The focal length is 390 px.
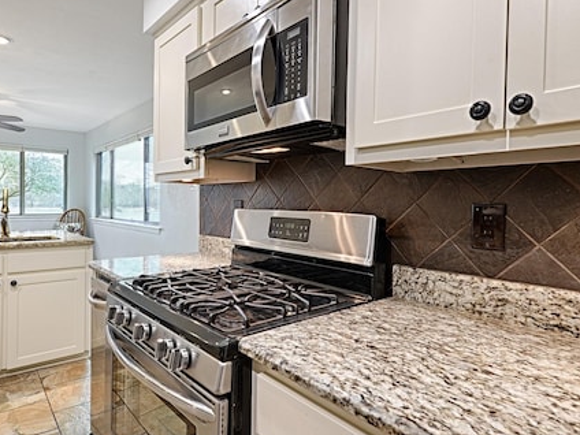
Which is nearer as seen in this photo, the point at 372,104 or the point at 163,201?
the point at 372,104

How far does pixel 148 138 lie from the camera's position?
4.37 metres

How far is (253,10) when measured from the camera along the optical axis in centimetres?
139

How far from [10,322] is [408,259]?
8.64ft

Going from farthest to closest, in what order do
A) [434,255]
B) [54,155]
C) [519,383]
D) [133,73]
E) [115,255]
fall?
1. [54,155]
2. [115,255]
3. [133,73]
4. [434,255]
5. [519,383]

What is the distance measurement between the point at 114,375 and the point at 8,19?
236 cm

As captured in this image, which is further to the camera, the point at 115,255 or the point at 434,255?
the point at 115,255

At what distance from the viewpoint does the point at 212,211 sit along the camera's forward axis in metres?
2.31

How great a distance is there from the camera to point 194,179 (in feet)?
6.43

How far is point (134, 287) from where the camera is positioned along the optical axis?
1338 millimetres

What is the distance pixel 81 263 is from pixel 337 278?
2198 millimetres

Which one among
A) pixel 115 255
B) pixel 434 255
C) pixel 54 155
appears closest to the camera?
pixel 434 255

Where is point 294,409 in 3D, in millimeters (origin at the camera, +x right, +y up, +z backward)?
(6, -381, -776)

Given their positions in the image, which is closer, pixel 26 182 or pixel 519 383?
pixel 519 383

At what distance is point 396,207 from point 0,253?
99.2 inches

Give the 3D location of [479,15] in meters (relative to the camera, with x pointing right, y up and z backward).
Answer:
(0.39, 0.42, -0.85)

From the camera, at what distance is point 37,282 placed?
2.56m

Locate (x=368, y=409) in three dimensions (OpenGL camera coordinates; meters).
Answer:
(0.12, -0.30, -0.63)

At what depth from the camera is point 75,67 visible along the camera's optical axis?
3227 millimetres

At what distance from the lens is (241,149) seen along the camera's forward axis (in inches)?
56.2

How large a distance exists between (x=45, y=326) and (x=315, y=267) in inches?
88.8

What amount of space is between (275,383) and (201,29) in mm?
1507

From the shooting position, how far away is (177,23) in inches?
72.6
